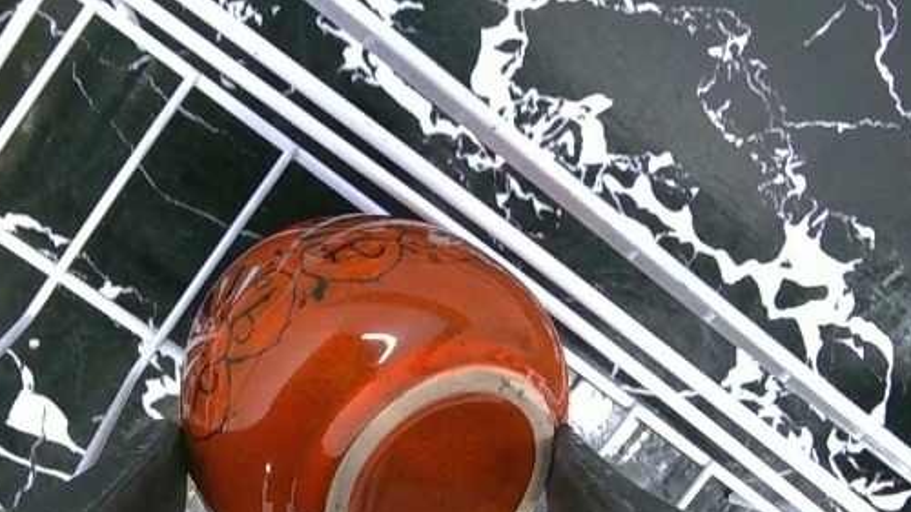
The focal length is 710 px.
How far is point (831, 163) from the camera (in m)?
0.215
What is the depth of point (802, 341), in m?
0.225
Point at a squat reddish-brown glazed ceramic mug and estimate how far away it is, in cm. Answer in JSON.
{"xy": [343, 365], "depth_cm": 12.0}
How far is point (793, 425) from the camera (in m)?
0.230
